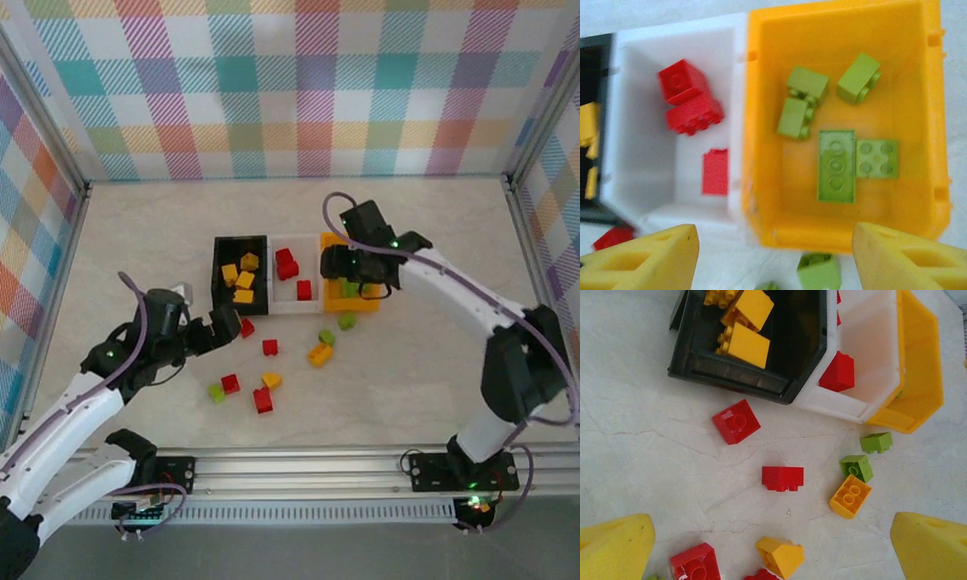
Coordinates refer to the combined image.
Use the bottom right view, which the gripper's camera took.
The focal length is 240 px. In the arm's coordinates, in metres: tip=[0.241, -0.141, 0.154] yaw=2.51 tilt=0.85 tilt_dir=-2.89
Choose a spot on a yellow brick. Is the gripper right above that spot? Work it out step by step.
Yellow brick: pixel (781, 556)
Where the gripper would land: (678, 498)
Error right in the picture ≈ 0.085 m
Error up in the picture ≈ -0.054 m
Picture right, in the arm's axes = (cos(yaw), sin(yaw)) = (cos(2.51), sin(2.51)) = (-0.807, 0.590)
Picture up, in the arm's axes = (-sin(yaw), cos(yaw)) = (-0.590, -0.807)
Move = error right * picture right + error up * picture up = 0.085 * (-0.807, 0.590) + (-0.054) * (-0.590, -0.807) = (-0.037, 0.094) m
Target = tip + move = (0.241, -0.141) + (-0.037, 0.094) = (0.204, -0.047) m
Distance to move = sqrt((-0.037)^2 + 0.094^2) = 0.101 m
Lined up (within 0.02 m)? 0.101 >= 0.02, so no
